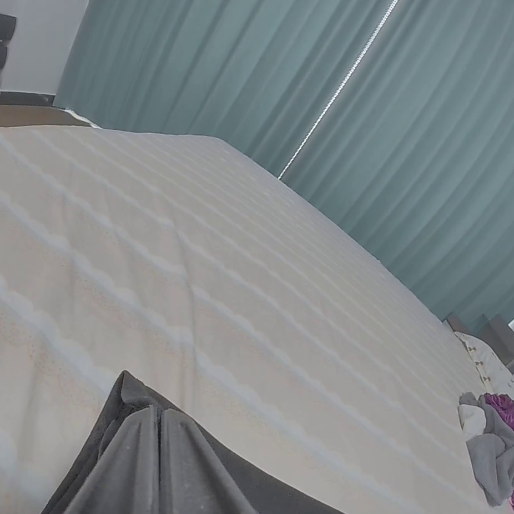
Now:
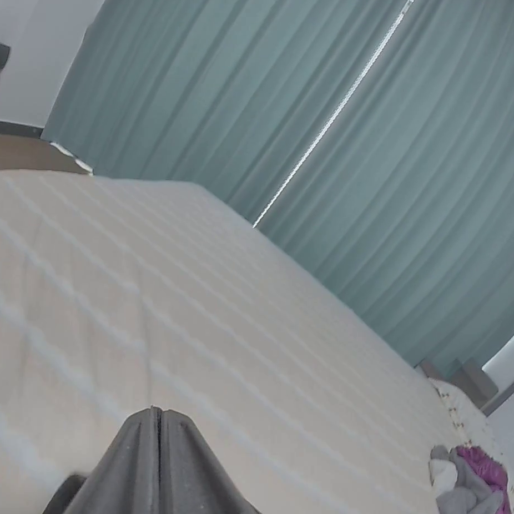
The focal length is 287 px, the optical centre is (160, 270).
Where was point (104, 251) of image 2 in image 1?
[136, 192]
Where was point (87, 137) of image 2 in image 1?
[101, 101]
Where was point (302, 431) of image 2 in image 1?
[338, 360]
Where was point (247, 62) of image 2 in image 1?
[261, 13]
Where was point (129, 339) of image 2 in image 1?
[168, 266]
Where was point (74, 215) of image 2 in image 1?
[103, 161]
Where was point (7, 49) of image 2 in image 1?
[13, 20]
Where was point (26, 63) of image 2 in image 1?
[32, 32]
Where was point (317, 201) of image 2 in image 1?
[340, 151]
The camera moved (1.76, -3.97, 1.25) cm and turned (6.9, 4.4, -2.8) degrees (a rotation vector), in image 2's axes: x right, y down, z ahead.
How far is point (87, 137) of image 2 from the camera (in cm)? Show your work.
Same point in image 1: (101, 101)
Lens distortion: too large to triangulate
Depth by eye ≈ 196.2 cm
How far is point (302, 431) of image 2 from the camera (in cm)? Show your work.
Same point in image 1: (338, 360)
Lens distortion: too large to triangulate
Depth by eye ≈ 32.4 cm
